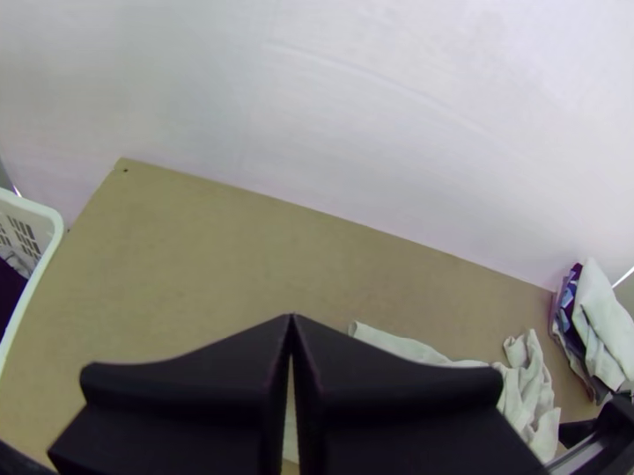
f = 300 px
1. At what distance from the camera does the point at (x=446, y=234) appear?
58.2 cm.
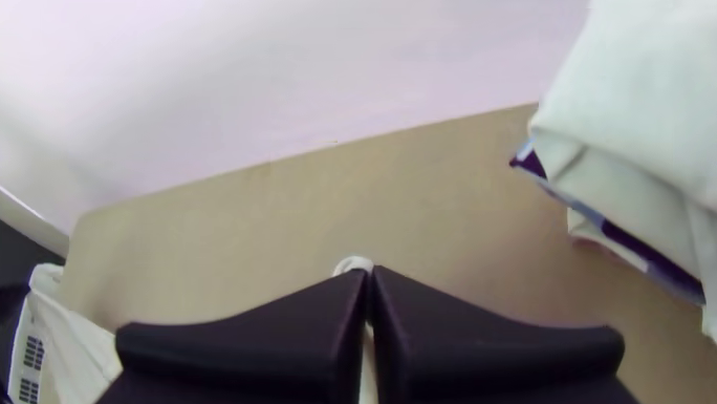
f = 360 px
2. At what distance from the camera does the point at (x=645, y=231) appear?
12.1 cm.
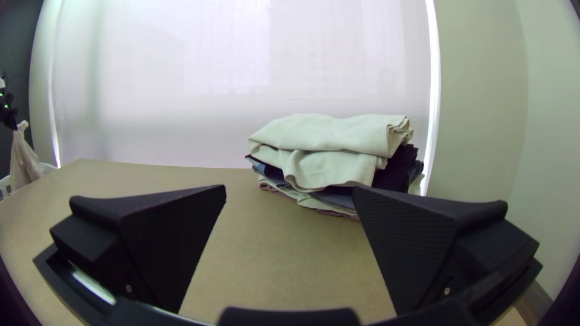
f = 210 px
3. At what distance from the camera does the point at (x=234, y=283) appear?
19.3 cm.
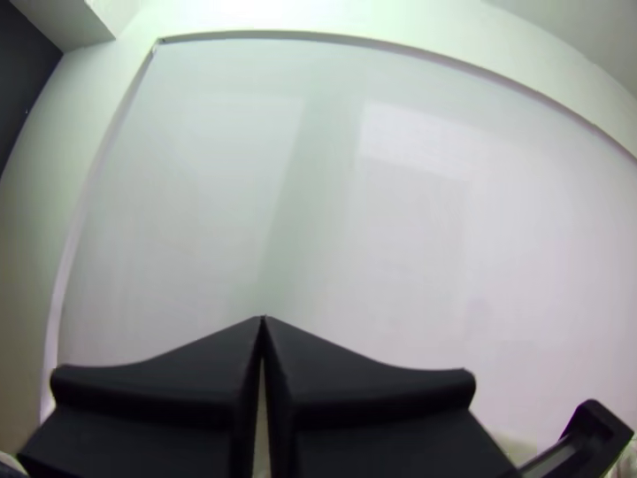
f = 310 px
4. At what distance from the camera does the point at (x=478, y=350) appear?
50.3 cm.
